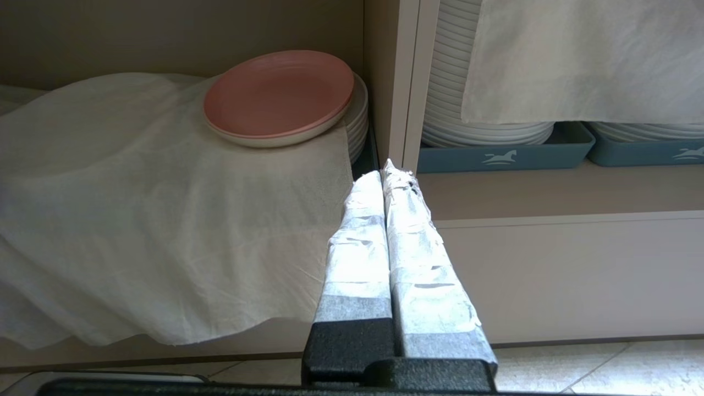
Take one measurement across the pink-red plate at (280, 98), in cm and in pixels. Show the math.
Real size ≈ 18.0 cm
Edges: (204, 112), (353, 86)
Size in pixels = √((353 − 204)² + (112 − 86)²) = 151 px
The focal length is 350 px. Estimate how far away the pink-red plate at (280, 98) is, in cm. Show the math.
Depth = focal length × real size / size in pixels = 350 × 18.0 / 151 = 41.7 cm
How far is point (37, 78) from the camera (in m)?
0.602
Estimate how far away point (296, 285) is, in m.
0.440
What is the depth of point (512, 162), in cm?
45.8
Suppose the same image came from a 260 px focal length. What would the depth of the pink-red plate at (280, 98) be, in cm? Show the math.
Depth = focal length × real size / size in pixels = 260 × 18.0 / 151 = 31.0 cm
